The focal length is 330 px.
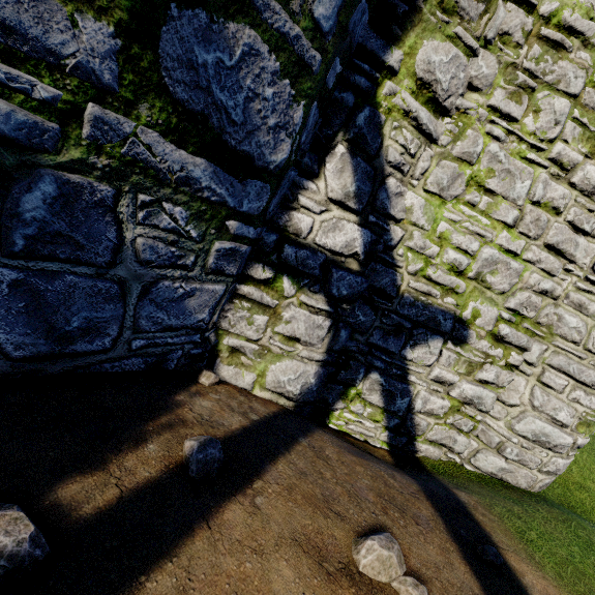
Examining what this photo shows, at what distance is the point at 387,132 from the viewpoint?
3669mm

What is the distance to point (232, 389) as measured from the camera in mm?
3676

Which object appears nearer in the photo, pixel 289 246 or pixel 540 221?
pixel 289 246

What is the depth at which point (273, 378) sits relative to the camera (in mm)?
3942

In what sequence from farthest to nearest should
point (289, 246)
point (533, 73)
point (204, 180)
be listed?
1. point (533, 73)
2. point (289, 246)
3. point (204, 180)

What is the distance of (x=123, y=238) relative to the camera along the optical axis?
7.55 ft

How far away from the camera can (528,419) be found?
177 inches

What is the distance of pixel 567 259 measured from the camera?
4.41m

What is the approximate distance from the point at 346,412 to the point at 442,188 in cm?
309

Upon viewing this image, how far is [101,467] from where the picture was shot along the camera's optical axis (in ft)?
6.32

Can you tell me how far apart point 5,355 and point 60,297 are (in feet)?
1.69

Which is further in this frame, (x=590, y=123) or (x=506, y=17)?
(x=590, y=123)

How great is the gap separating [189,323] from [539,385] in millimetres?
4569

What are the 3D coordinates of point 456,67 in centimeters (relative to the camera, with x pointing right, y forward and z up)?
(170, 367, 246)

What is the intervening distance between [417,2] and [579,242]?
134 inches

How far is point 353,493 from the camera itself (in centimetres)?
275

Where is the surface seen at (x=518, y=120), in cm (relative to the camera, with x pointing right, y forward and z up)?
(254, 396, 203)

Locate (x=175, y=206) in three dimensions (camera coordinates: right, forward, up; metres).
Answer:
(-0.91, 2.46, 0.68)

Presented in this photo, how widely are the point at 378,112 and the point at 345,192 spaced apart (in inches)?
35.0

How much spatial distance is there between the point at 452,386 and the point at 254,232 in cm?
341

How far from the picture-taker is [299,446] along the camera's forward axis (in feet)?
10.1

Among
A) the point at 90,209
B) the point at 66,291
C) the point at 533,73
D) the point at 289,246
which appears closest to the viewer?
the point at 90,209

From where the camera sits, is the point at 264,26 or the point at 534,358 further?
the point at 534,358
